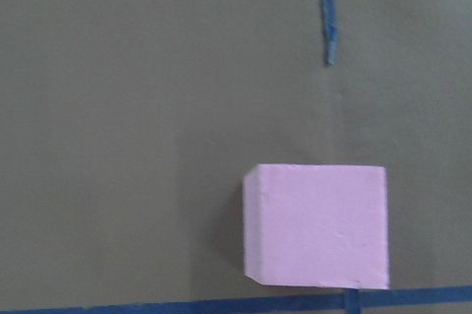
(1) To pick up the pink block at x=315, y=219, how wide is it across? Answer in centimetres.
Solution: Approximately 7.4 centimetres.
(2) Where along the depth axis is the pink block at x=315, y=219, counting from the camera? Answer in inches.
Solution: Approximately 9.0 inches.
